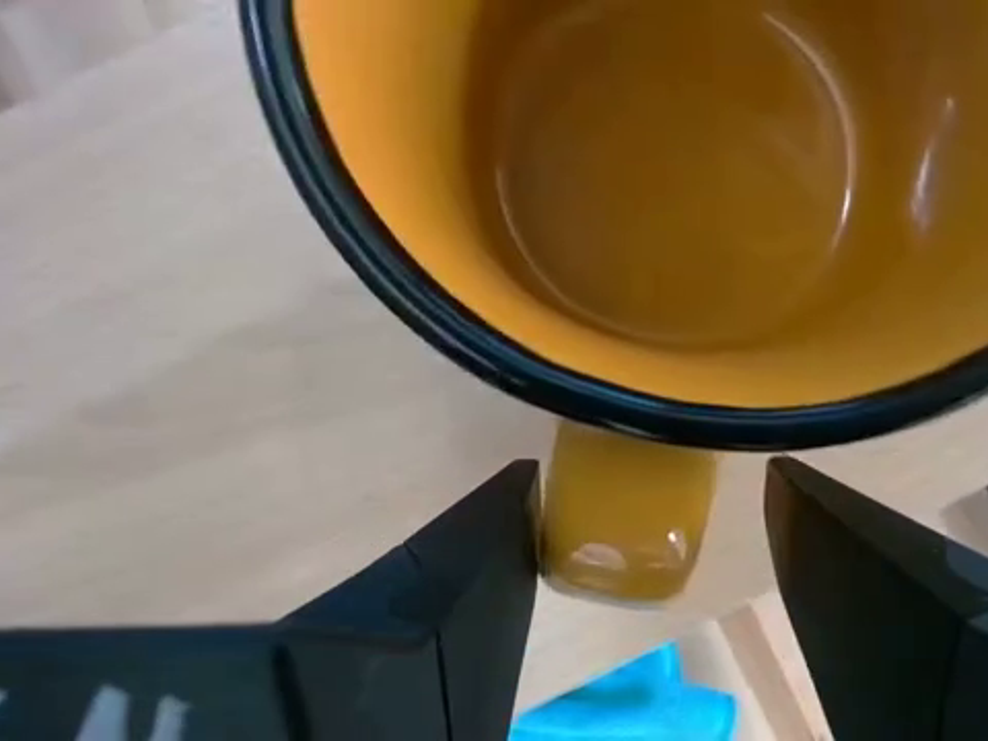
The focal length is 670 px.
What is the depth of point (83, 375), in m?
0.170
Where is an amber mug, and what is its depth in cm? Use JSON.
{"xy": [742, 219], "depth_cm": 14.6}
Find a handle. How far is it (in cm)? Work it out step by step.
Location: (628, 490)
Edges: (544, 502), (703, 535)
Size in the image = √((703 − 544)² + (535 − 502)²) = 162 px
True size ≈ 2.4 cm
Distance from the camera = focal length × true size ÷ size in the image = 670 × 2.4 ÷ 162 = 9.9 cm
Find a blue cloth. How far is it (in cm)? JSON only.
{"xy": [637, 707], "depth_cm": 27.9}
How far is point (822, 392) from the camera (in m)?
0.080
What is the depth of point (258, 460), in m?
0.171
